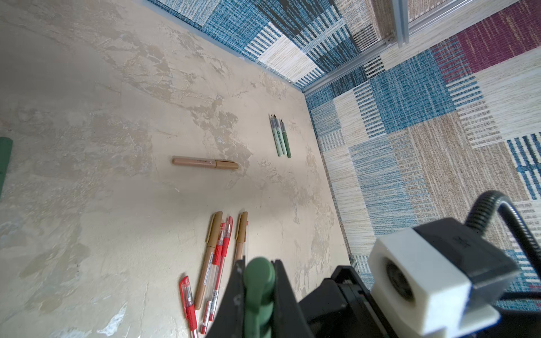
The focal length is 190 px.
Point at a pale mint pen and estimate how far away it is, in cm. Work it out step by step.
Pixel: (273, 122)
Endpoints: (271, 115), (280, 156)
Apparent size = sqrt((280 - 271)^2 + (156 - 115)^2) = 42 px
True size: about 12.1 cm
Depth = focal length * true size / apparent size = 190 * 12.1 / 42 = 54.7 cm
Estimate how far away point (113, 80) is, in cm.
28.0
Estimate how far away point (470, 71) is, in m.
0.57
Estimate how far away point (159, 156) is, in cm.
30.1
